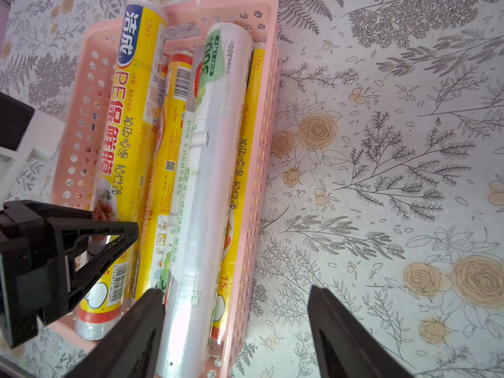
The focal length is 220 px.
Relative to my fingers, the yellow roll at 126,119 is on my left.
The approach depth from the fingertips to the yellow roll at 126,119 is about 0.160 m.
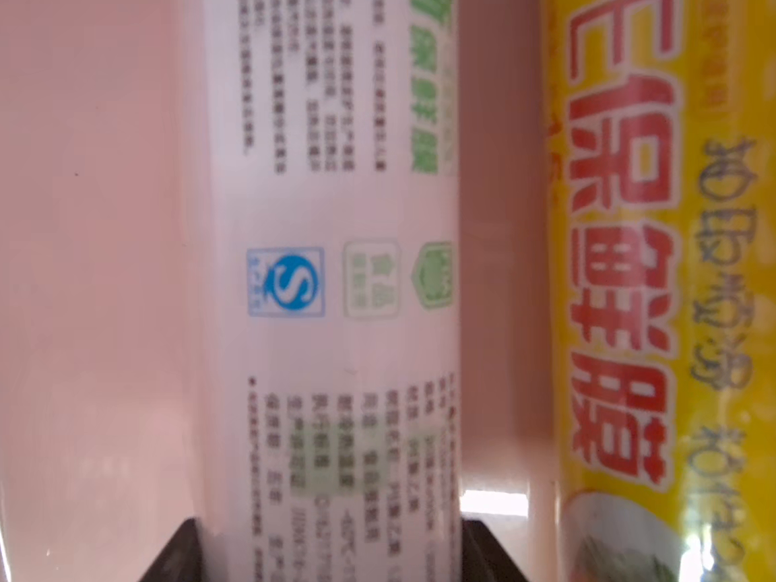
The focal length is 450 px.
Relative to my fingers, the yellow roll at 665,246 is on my right.
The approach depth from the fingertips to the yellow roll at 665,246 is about 0.013 m.
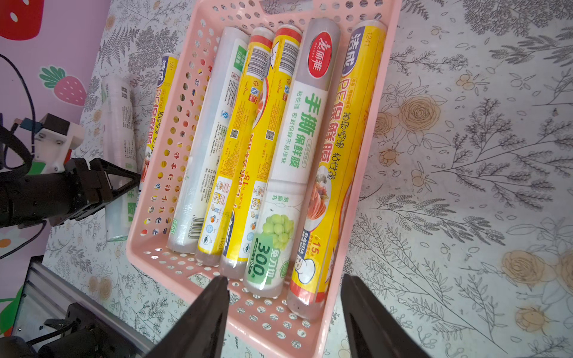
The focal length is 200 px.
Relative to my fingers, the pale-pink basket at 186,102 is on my left.
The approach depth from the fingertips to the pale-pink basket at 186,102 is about 0.238 m.
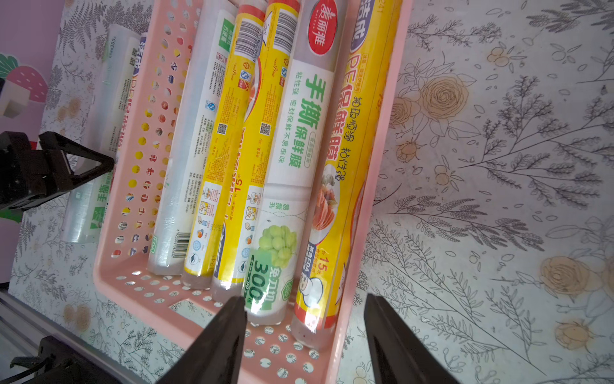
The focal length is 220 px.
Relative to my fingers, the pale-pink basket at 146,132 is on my left.
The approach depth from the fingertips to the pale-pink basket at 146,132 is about 0.180 m.
